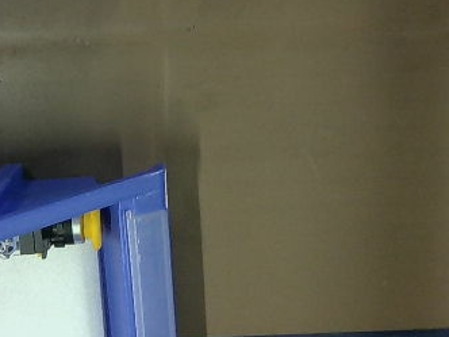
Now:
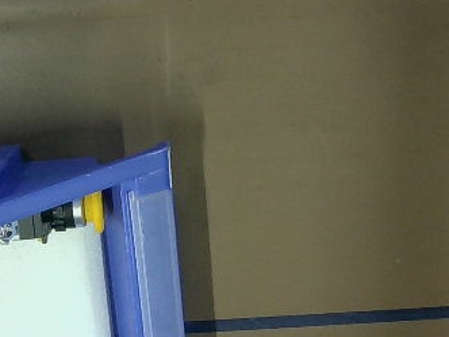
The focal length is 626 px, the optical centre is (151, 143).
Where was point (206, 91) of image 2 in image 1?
[202, 116]
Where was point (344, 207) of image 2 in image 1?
[332, 231]
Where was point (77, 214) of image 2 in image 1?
[76, 231]
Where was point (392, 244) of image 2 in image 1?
[379, 268]
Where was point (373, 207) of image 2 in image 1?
[361, 232]
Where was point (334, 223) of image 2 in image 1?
[323, 247]
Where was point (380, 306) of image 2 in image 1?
[367, 328]
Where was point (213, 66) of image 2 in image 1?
[209, 93]
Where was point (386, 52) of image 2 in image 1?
[374, 83]
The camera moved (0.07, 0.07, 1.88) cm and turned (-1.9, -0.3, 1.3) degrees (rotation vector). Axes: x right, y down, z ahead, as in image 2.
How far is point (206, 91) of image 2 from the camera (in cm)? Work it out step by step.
Same point in image 1: (202, 116)
Lens distortion: small
With the camera's turn undone = (202, 116) rotated by (1.9, 0.3, -1.3) degrees = (205, 94)
Shift in y = 94 − 91 = 3 px, too small to triangulate
Depth by eye ≈ 43.0 cm
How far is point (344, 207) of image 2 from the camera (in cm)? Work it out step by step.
Same point in image 1: (332, 231)
Lens distortion: small
With the camera's turn undone = (332, 231) rotated by (1.9, 0.3, -1.3) degrees = (337, 206)
Shift in x = 337 − 344 = -7 px, too small to triangulate
Depth by eye ≈ 45.2 cm
